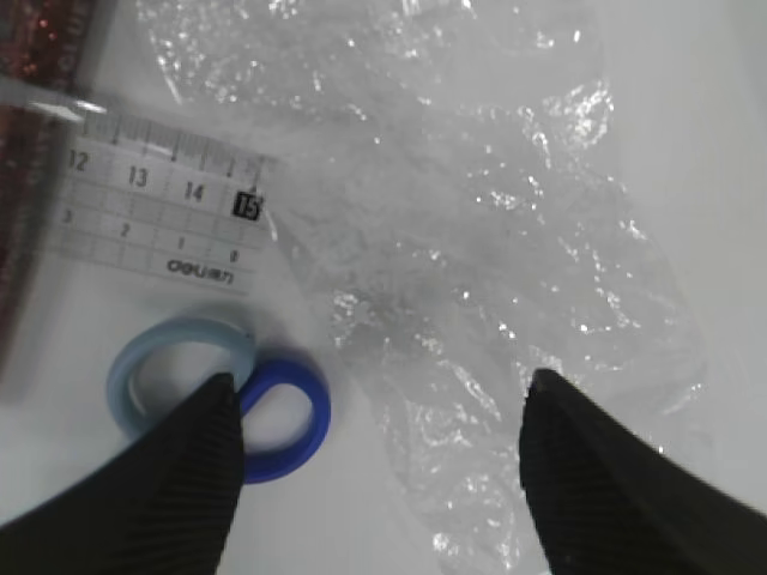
**Question:** Please state the horizontal and vertical adjustment that aligns the gripper's axis with the ruler near (150, 198). Reply in plain English.
**Answer:** 4.2 centimetres to the left and 3.9 centimetres up to line up with the ruler near (150, 198).

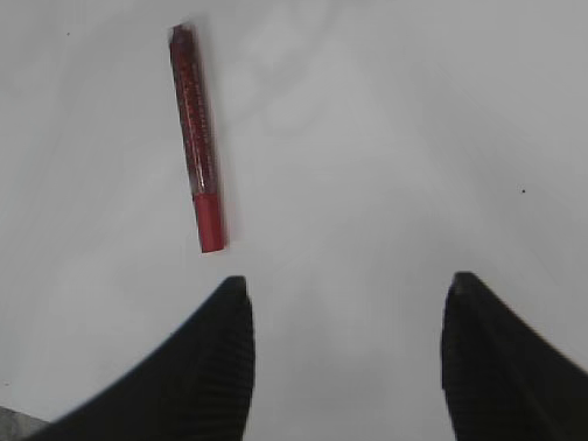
**Question:** Please state the horizontal and vertical adjustment that aligns the gripper's axis with the slim red glitter pen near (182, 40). Reply in plain English.
**Answer:** 8.7 centimetres to the left and 0.6 centimetres up to line up with the slim red glitter pen.

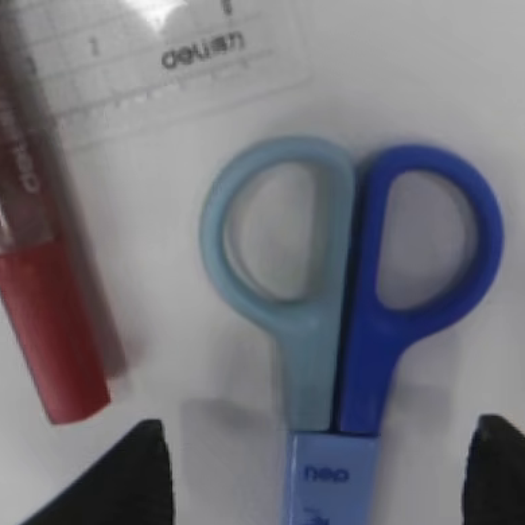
**Question:** Please state the horizontal and vertical adjustment that aligns the gripper's axis with the ruler. Reply in plain English.
**Answer:** 3.0 centimetres to the left and 6.3 centimetres up to line up with the ruler.

